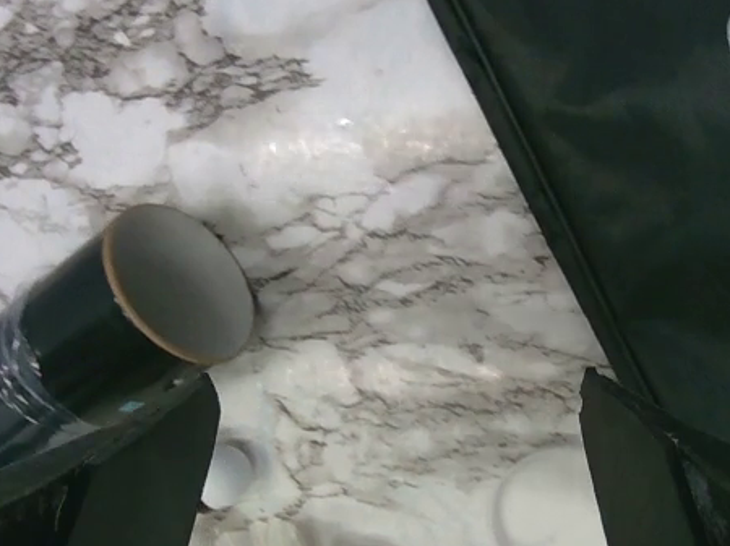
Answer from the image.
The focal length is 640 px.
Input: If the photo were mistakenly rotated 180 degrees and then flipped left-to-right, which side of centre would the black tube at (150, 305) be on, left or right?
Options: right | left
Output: left
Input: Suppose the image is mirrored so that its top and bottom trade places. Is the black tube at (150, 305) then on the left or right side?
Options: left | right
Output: left
